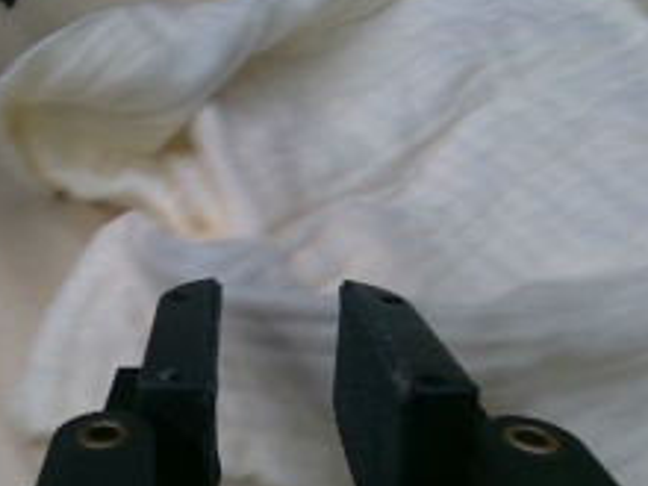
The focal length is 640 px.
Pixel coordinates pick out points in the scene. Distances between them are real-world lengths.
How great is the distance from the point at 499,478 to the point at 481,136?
0.539 ft

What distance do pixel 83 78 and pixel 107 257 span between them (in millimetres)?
56

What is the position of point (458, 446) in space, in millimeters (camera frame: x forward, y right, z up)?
(72, 14, -22)

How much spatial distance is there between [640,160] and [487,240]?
56mm

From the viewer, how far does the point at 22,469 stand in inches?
5.77

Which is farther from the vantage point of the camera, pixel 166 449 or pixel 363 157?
pixel 363 157

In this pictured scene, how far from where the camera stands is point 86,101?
0.623 ft

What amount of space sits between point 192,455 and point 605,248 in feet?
0.499

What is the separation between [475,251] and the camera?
0.188 metres

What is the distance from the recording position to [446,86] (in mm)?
228

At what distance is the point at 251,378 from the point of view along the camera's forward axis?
0.161 meters

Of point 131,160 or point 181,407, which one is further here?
point 131,160

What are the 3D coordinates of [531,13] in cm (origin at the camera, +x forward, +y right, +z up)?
(25.2, 7.2, 8.2)

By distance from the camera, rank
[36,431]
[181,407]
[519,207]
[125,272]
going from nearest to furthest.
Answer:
[181,407], [36,431], [125,272], [519,207]

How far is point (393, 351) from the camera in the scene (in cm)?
7.9

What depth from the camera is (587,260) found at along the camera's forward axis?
0.188 meters

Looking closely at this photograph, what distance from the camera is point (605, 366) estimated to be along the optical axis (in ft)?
0.554
